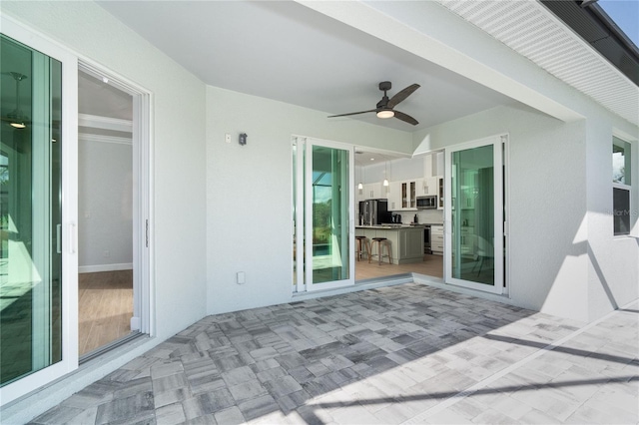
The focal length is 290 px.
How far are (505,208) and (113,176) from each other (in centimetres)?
752

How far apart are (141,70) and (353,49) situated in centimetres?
192

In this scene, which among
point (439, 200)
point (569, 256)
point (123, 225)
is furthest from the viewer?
point (439, 200)

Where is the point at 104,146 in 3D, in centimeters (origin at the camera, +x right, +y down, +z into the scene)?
(-464, -143, 625)

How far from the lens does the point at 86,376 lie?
6.67ft

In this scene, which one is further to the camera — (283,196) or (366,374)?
(283,196)

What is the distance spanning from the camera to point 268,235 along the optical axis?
3.91 meters

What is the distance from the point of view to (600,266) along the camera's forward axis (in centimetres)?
347

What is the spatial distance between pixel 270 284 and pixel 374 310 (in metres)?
1.43

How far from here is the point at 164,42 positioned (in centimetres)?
263

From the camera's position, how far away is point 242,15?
2.23m

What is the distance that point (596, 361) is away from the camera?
241 cm

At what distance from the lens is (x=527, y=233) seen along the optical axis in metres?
3.81

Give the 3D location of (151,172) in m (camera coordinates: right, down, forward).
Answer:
(-1.57, -0.38, 2.69)

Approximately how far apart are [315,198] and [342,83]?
1.68 meters

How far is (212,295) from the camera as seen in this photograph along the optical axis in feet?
11.6

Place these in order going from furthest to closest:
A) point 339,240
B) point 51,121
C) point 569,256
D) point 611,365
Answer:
1. point 339,240
2. point 569,256
3. point 611,365
4. point 51,121

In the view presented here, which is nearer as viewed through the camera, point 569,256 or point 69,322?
point 69,322

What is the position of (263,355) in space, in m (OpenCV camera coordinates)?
(-0.49, 1.25, 2.53)

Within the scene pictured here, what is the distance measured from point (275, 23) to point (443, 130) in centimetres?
353

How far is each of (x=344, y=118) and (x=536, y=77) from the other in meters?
2.53

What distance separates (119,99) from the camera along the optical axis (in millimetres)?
4215

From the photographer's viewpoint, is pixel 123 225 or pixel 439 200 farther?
pixel 439 200
